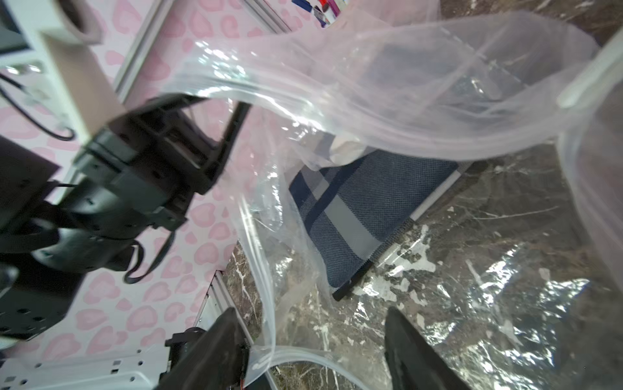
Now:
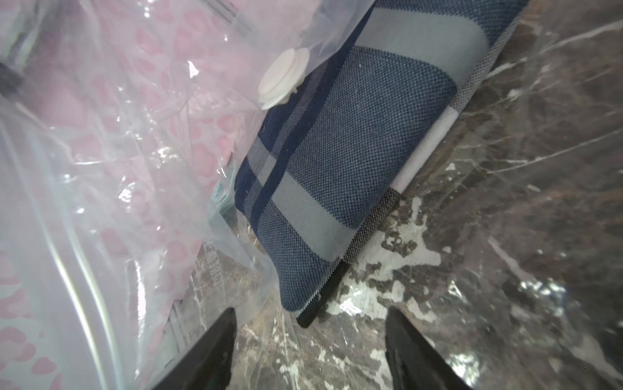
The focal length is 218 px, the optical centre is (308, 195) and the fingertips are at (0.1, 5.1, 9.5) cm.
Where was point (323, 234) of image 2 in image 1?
[361, 242]
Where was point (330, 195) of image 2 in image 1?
[368, 218]
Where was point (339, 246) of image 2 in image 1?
[371, 251]
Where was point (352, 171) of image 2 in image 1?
[385, 206]
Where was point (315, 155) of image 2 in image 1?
[360, 189]
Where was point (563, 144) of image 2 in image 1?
[519, 210]
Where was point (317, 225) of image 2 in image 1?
[357, 235]
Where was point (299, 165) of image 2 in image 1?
[348, 193]
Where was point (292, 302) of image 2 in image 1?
[335, 281]
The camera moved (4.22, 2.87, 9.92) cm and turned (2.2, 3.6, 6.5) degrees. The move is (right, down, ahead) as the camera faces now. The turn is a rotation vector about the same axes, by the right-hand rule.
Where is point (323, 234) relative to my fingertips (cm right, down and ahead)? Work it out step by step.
Match in image 1: (361, 242)
Lens distortion: small
Corrected for the turn = (361, 242) rotated by (-2.2, -3.6, -6.5) degrees = (352, 245)
Shift in x = 352 - 323 = 29 px
Pixels from centre = 352 - 308 = 44 px
Depth = (focal length * move right - pixels from centre * move ahead) / shift = (218 * 4.22 - 44 * 9.92) / 29 = (919.96 - 436.48) / 29 = 483.48 / 29 = 16.7 cm
Right of the camera: about 1.1 cm
Down from the camera: about 2.8 cm
From the fingertips = (right, down, depth) - fingertips = (1.1, 2.8, 16.7) - (0.1, 5.1, 9.5) = (1.0, -2.3, 7.2) cm
Between the fingers? no
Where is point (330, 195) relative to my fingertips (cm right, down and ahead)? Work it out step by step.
Match in image 1: (368, 218)
Lens distortion: small
Corrected for the turn = (368, 218) rotated by (-2.2, -3.6, -6.5) degrees = (356, 220)
Shift in x = 356 - 330 = 26 px
Pixels from centre = 356 - 308 = 48 px
Depth = (focal length * move right - pixels from centre * move ahead) / shift = (218 * 4.22 - 48 * 9.92) / 26 = (919.96 - 476.16) / 26 = 443.8 / 26 = 17.1 cm
Right of the camera = (x - centre x) * depth / focal length = (330 - 308) * 17.1 / 218 = 1.7 cm
Down from the camera = (y - centre y) * depth / focal length = (195 - 195) * 17.1 / 218 = 0.0 cm
From the fingertips = (right, down, depth) - fingertips = (1.7, 0.0, 17.1) - (0.1, 5.1, 9.5) = (1.6, -5.1, 7.6) cm
Between the fingers? no
